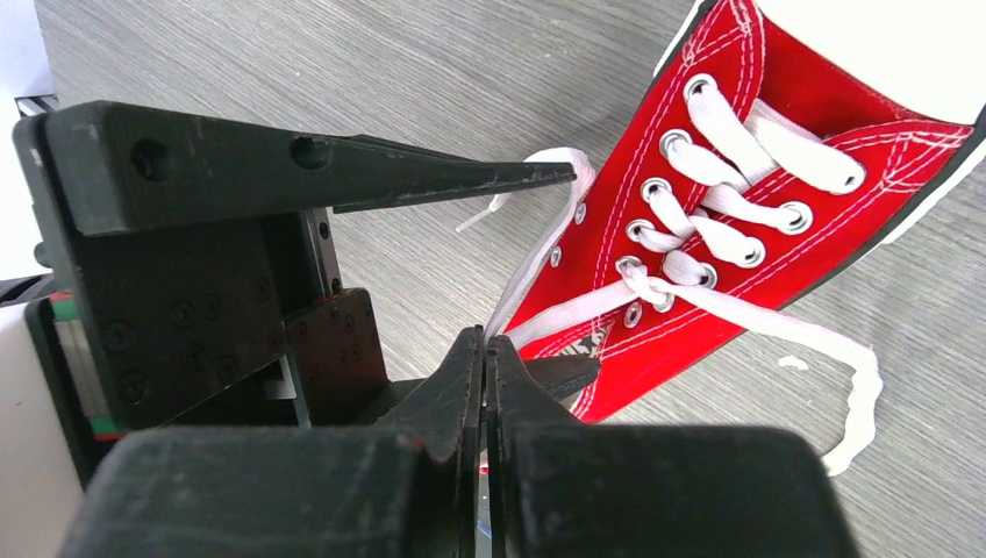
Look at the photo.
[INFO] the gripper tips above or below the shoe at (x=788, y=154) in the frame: Below.
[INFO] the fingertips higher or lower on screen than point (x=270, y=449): Higher.
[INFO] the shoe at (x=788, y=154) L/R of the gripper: Right.
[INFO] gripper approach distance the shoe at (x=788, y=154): 1.3 in.
